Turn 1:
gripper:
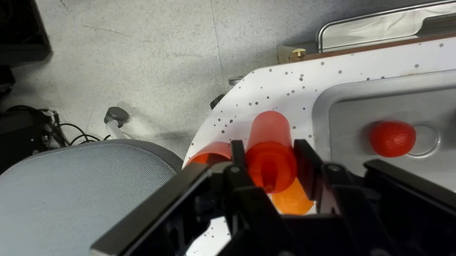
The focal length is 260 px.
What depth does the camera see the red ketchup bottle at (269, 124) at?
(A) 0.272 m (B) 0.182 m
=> (B) 0.182 m
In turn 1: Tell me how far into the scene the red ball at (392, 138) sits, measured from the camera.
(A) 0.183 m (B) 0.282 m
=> (B) 0.282 m
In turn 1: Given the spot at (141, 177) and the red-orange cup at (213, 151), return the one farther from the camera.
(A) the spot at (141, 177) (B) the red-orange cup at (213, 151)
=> (A) the spot at (141, 177)
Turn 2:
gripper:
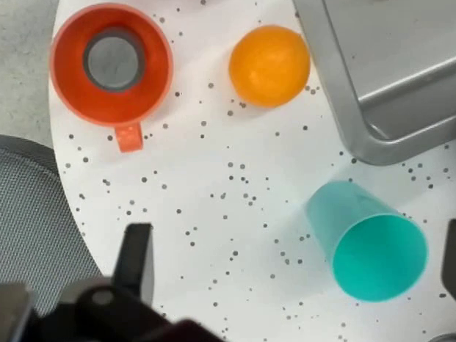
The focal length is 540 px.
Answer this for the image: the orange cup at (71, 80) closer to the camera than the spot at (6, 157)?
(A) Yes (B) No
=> (A) Yes
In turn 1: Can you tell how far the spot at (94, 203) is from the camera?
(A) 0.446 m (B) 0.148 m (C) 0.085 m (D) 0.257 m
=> (A) 0.446 m
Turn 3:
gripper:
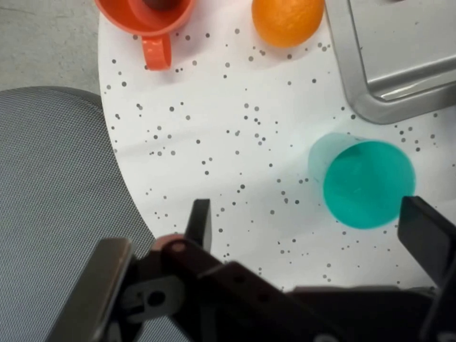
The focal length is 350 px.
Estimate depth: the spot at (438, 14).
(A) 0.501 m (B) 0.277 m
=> (B) 0.277 m
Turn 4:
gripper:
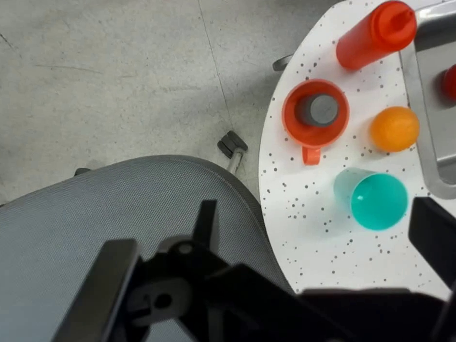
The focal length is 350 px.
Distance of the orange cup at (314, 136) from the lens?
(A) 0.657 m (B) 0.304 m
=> (B) 0.304 m
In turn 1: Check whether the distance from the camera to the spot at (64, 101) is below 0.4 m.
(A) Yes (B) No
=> (B) No
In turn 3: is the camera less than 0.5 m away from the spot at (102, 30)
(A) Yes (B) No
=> (A) Yes
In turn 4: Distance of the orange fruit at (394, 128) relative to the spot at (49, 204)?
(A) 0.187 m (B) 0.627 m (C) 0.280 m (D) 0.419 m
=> (D) 0.419 m
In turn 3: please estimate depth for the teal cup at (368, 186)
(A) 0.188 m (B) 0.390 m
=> (A) 0.188 m
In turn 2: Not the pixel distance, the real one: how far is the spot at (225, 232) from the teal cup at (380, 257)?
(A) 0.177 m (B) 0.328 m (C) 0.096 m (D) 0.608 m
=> (C) 0.096 m
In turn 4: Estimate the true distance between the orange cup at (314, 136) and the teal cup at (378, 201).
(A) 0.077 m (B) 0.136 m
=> (A) 0.077 m
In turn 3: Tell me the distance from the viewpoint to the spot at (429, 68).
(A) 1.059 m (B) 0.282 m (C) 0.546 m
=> (B) 0.282 m
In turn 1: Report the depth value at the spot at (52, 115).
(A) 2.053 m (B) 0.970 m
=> (B) 0.970 m
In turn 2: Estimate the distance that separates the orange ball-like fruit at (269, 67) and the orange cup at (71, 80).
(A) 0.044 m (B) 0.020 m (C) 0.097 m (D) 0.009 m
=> (C) 0.097 m
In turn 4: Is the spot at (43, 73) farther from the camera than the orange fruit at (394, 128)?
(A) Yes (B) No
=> (A) Yes
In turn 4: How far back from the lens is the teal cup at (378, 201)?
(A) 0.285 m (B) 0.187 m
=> (A) 0.285 m
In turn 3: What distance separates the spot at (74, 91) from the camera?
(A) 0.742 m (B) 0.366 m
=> (B) 0.366 m
